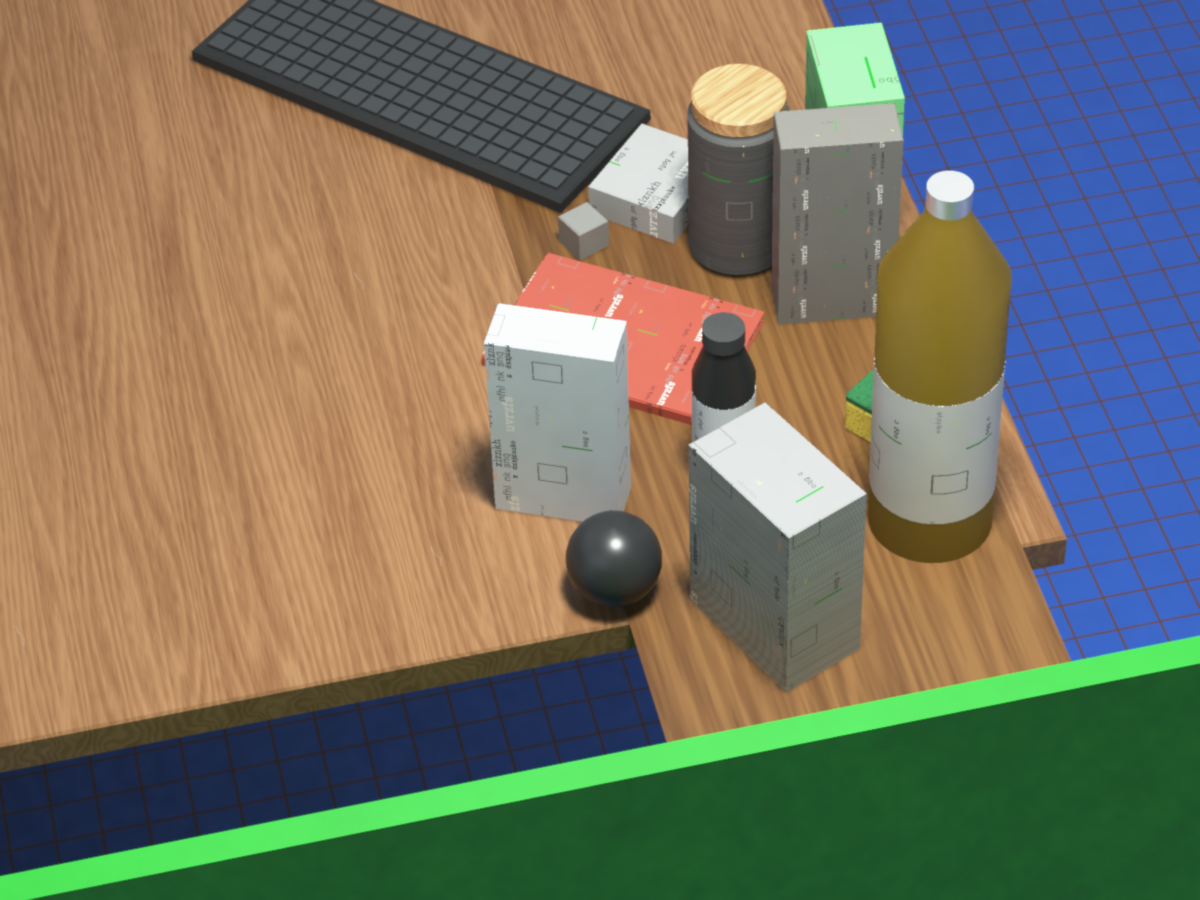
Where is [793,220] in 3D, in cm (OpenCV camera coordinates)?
(14.0, -16.6, 254.0)

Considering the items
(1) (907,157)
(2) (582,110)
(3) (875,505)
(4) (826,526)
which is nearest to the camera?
(4) (826,526)

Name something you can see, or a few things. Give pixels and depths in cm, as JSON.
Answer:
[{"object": "jar", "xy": [732, 167], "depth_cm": 256.8}, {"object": "keyboard", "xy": [428, 92], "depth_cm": 279.0}]

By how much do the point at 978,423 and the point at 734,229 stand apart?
0.334 meters

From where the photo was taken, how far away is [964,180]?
2254 millimetres

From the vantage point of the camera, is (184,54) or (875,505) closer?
(875,505)

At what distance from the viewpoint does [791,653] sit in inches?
91.99

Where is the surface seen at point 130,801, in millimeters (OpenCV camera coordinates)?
(-457, 342, 3410)

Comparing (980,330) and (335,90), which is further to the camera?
(335,90)

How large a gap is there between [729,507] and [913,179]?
1768 millimetres

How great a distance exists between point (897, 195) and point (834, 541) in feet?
1.147

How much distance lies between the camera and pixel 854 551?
7.579 feet

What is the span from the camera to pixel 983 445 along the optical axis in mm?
2374

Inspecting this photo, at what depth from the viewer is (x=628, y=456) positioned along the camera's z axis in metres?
2.470

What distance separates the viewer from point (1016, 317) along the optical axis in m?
3.852

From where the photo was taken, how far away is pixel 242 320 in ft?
8.637

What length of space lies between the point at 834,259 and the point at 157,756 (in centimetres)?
115.5

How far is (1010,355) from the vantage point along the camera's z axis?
3811 mm
